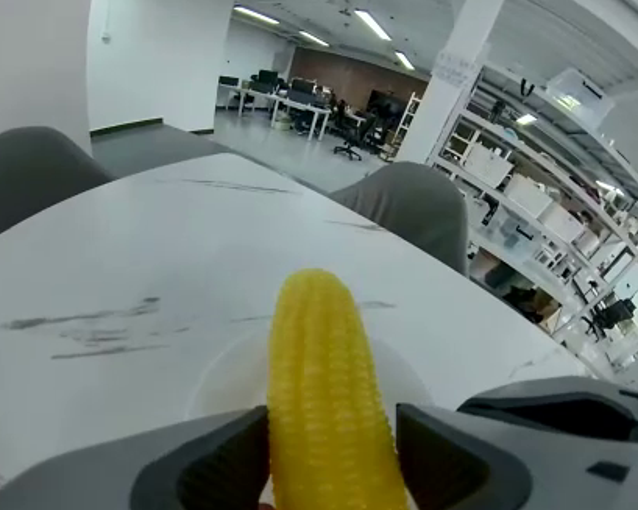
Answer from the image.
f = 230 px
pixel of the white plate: (220,375)
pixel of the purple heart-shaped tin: No purple heart-shaped tin visible.
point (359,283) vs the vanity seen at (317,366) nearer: Not in frame.
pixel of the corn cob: (331,468)
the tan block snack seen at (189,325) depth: Tan block snack not visible.
